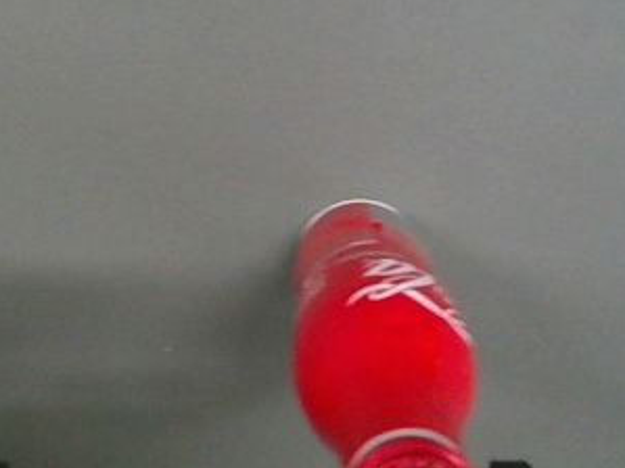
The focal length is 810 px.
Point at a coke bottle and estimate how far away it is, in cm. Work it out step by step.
Pixel: (387, 368)
Edges: (301, 404), (474, 393)
Size in the image = √((474 − 301)² + (404 − 393)²) = 173 px
True size ≈ 4.5 cm
Depth = focal length × true size / size in the image = 810 × 4.5 / 173 = 21.1 cm
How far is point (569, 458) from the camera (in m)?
0.354
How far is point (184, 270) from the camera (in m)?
0.331
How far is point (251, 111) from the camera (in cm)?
31.8
